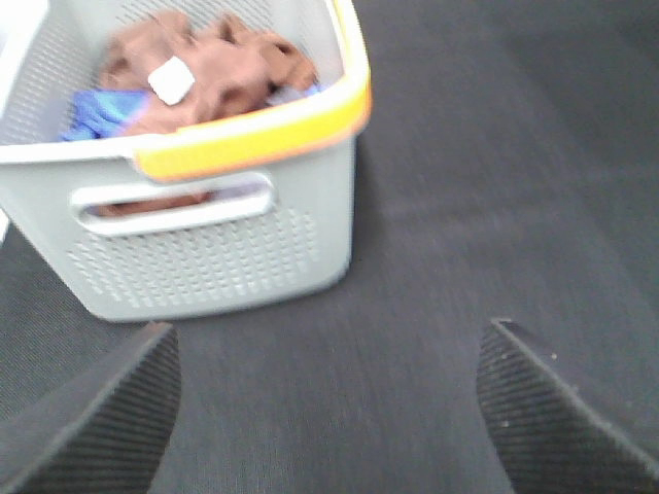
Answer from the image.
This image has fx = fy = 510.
tool-frame move to the crumpled reddish-brown towel near x=211, y=78:
Left 0.107 m, up 0.029 m, forward 0.413 m.
the grey basket near x=221, y=261 offset from the jaw tips along pointing direction:
0.241 m.
required lateral move for the grey basket near x=221, y=261:
Left.
